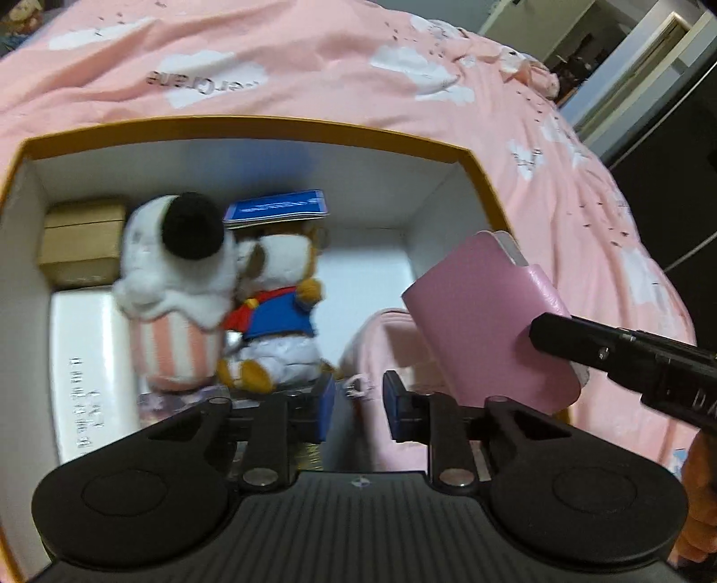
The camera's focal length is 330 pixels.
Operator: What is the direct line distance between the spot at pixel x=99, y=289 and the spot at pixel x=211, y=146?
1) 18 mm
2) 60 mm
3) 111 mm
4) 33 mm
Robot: 3
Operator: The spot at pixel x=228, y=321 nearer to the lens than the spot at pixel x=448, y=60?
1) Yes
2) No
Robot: 1
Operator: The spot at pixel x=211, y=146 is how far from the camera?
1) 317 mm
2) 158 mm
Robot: 2
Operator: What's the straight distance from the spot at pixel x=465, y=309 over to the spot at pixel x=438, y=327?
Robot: 18 mm
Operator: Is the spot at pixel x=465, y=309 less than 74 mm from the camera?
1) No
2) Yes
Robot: 1
